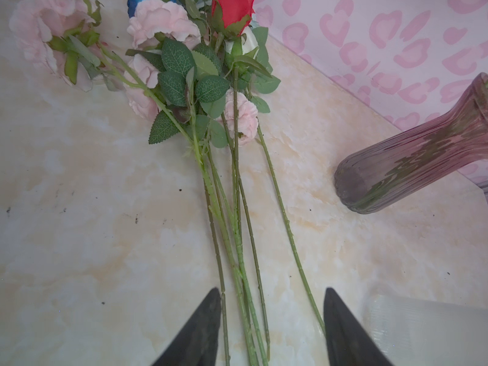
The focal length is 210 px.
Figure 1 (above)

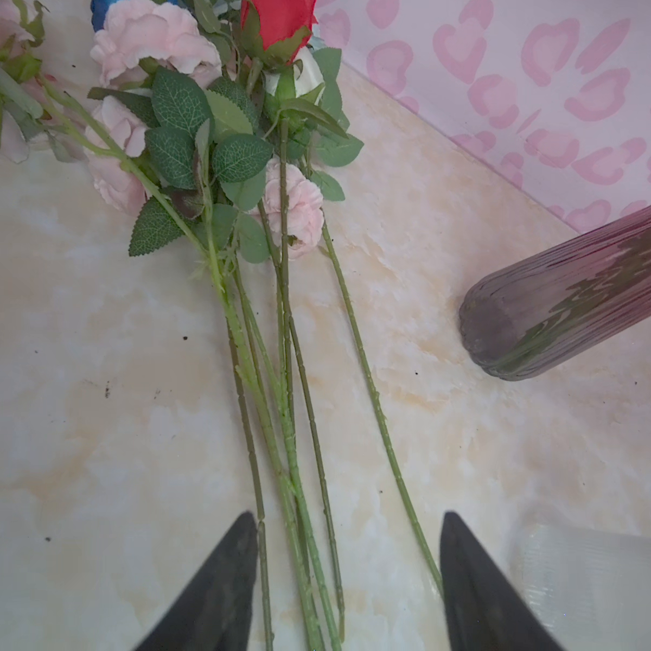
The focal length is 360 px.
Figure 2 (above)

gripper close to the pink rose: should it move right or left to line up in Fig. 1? Left.
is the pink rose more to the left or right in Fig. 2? Left.
